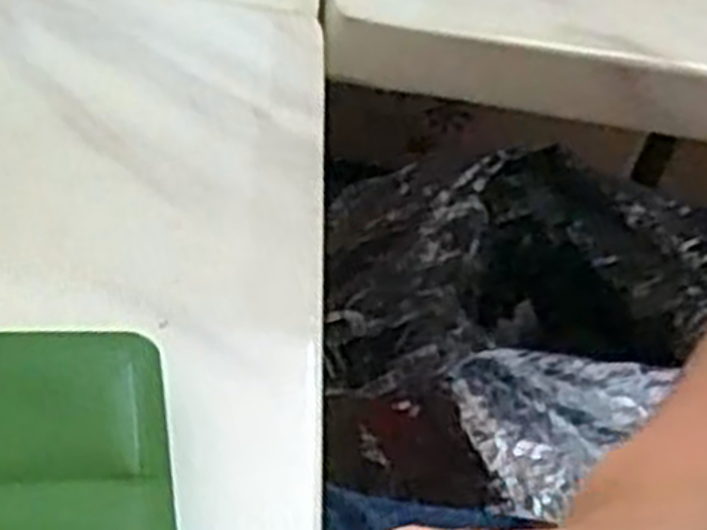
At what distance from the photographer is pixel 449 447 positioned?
606 millimetres

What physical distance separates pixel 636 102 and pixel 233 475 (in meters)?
0.28

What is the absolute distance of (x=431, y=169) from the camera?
94.1 cm

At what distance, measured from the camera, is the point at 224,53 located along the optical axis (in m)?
0.42

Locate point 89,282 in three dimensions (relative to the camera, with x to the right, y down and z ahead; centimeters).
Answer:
(-7.4, 0.5, 30.2)

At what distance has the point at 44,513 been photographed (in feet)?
0.76

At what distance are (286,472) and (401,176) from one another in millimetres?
676

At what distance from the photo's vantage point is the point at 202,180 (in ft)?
1.15

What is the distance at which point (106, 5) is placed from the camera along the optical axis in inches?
16.60

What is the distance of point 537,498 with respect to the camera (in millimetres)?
582

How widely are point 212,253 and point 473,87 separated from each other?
18.9 centimetres

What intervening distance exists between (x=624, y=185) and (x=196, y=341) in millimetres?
664

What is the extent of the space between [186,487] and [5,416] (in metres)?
0.05

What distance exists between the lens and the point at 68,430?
0.25 metres

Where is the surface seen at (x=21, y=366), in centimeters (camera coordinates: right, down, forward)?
(-8.0, 2.5, 25.7)

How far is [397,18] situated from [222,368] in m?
0.22

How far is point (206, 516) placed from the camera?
269mm

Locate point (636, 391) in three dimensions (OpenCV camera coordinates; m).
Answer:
(0.135, 0.060, 0.602)
